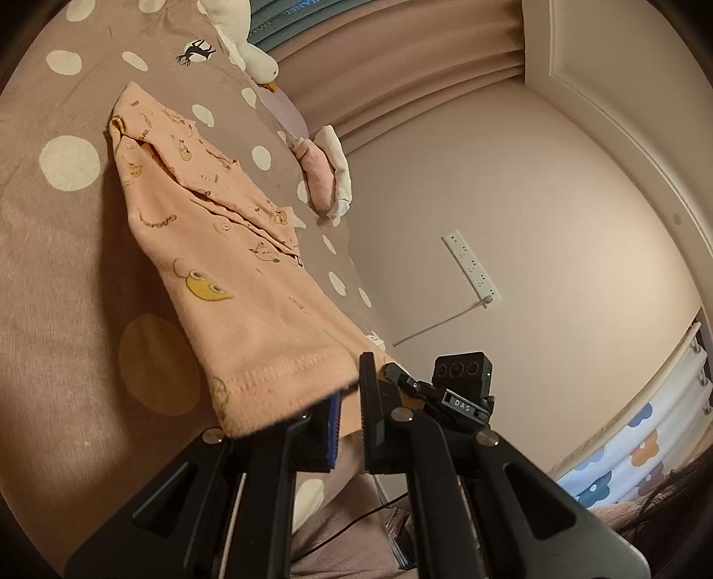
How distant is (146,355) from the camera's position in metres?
0.129

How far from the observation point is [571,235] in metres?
1.053

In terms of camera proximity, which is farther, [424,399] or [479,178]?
[479,178]

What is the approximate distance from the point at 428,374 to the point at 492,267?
570 millimetres

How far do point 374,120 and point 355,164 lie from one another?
1.057ft

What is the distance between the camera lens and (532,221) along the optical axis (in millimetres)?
1146

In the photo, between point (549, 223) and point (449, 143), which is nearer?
point (549, 223)

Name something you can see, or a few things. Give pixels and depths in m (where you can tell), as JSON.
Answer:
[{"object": "dotted brown bedspread", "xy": [53, 267]}, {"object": "power strip", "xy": [472, 267], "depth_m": 1.202}, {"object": "small peach garment", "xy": [214, 249]}]

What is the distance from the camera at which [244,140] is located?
51.3 centimetres

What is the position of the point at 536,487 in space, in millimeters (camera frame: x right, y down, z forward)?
(46, 51, 45)

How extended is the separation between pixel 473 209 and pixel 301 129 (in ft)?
3.092

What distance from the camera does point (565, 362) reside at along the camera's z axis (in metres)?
0.934

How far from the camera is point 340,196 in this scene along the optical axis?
75.7 cm

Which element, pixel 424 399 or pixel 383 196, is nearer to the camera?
pixel 424 399

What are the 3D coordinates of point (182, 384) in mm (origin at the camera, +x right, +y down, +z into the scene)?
(-112, 59, 143)

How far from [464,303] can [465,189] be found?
0.628 meters

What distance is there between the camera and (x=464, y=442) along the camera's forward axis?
69 mm

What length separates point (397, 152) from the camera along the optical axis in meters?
1.532
